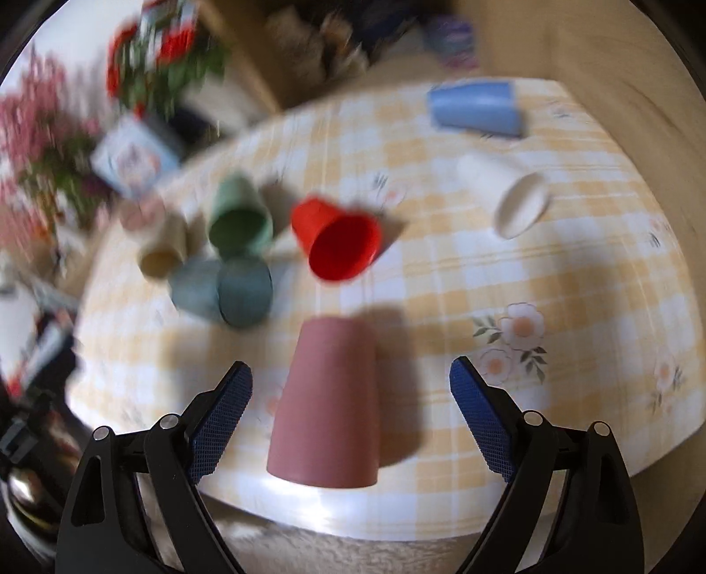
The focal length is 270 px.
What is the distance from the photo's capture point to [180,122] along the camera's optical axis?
569 mm

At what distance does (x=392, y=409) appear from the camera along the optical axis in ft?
0.609

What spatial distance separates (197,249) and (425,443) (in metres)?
0.364

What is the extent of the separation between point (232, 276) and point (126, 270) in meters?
0.417

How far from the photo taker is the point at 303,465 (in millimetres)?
118

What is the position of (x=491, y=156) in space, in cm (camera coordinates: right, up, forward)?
(12.0, 11.5, 18.6)

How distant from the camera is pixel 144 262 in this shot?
29.5cm

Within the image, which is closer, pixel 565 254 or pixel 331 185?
pixel 565 254

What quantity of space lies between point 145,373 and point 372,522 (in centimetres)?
33.3

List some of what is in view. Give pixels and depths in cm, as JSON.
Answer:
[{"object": "checked table", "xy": [574, 273], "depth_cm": 17.4}]

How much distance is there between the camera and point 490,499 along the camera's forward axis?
0.132 metres

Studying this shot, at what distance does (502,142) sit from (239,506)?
48.1cm

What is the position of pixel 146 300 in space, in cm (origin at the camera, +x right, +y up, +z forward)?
(-32.2, -1.0, 34.8)

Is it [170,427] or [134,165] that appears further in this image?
[134,165]

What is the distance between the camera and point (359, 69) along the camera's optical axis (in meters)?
0.488

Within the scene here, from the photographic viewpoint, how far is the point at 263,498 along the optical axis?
7.17 inches

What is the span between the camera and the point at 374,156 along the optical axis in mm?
300

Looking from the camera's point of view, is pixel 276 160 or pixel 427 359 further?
pixel 276 160
